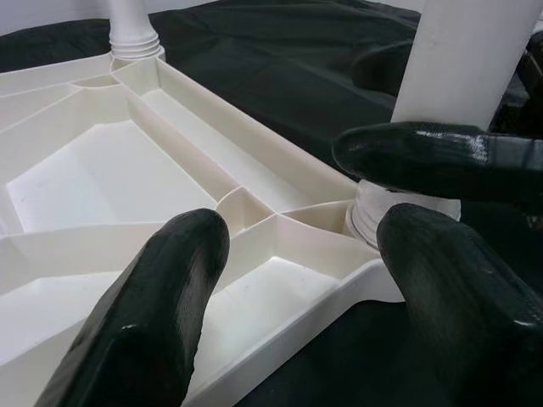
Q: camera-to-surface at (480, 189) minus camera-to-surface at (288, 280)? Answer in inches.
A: -2.0 inches
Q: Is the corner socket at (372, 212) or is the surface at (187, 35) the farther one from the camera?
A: The surface at (187, 35)
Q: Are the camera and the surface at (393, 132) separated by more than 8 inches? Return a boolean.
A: False
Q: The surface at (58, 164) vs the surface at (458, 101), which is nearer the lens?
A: The surface at (458, 101)
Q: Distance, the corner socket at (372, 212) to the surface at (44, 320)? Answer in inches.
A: 5.7 inches
